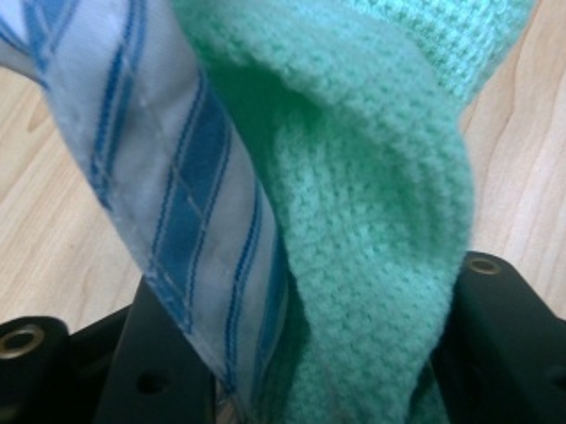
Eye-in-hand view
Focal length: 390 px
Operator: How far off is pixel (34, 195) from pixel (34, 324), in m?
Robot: I get 0.130 m.
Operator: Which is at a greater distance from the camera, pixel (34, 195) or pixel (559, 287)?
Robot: My answer is pixel (34, 195).
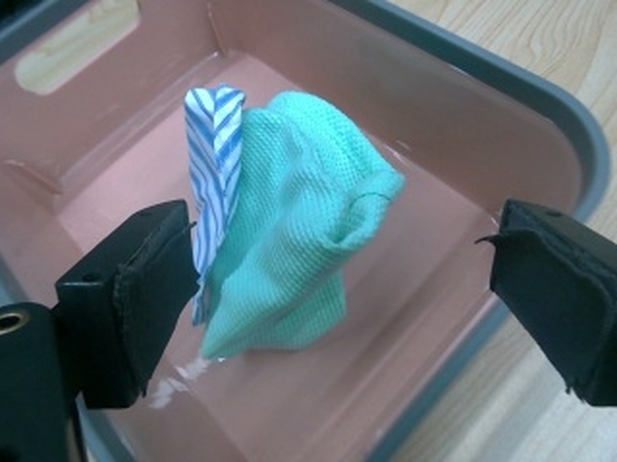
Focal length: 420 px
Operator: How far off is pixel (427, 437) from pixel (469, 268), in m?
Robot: I get 0.085 m.
